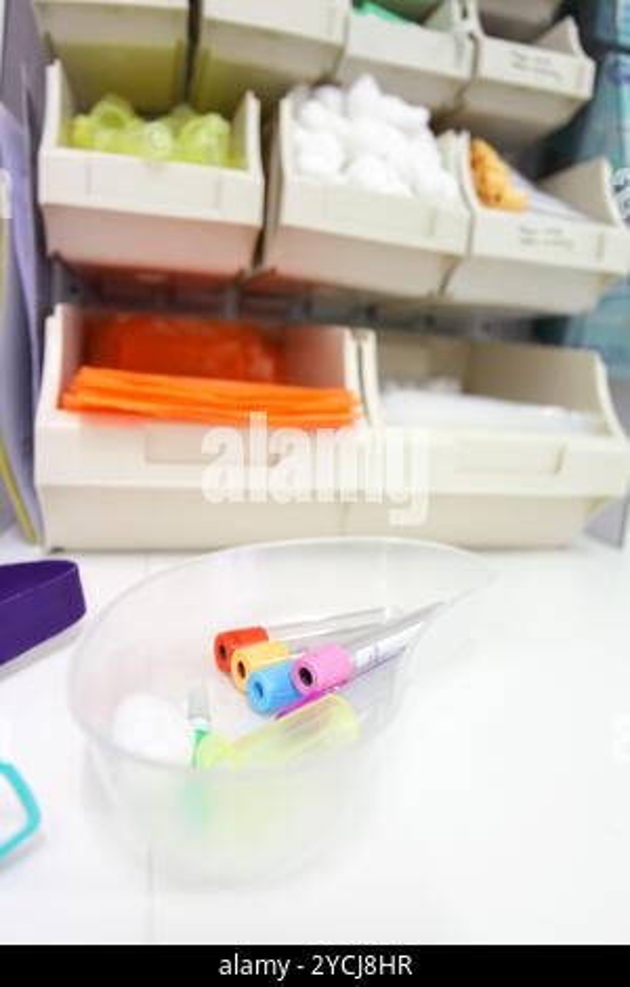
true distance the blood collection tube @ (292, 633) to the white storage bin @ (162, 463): 5 in
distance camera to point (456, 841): 9 in
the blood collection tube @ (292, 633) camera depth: 14 in
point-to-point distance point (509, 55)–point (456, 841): 19 in
